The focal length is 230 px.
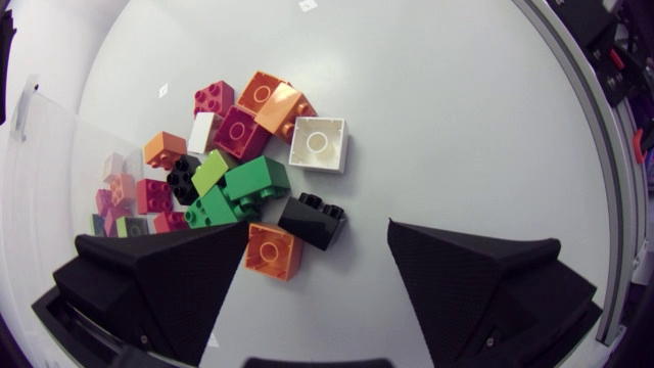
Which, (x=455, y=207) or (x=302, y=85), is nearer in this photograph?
(x=455, y=207)

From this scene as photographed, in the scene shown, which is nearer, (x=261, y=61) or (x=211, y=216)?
(x=211, y=216)

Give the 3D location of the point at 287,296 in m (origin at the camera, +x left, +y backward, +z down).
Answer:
(0.022, -0.151, 0.096)

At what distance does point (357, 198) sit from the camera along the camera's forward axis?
151 mm

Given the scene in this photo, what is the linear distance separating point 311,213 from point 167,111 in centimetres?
21.1

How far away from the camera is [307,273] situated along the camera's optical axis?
5.92 inches

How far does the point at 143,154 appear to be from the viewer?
8.67 inches

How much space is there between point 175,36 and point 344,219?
331mm

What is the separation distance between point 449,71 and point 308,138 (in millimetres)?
120

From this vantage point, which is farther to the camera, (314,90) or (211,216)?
(314,90)

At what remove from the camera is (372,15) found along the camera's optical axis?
170mm

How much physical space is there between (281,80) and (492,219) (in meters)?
0.177

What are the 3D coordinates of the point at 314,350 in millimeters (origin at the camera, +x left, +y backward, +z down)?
(2, -138, 141)

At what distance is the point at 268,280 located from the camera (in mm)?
157

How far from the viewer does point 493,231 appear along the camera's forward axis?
121 millimetres

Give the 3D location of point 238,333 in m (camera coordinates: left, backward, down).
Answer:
(0.069, -0.155, 0.145)

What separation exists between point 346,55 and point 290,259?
15.5cm

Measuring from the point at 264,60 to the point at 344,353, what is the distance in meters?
0.252

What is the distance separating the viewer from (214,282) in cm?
7.0

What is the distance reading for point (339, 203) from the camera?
15.3 cm

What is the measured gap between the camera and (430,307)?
2.51 inches
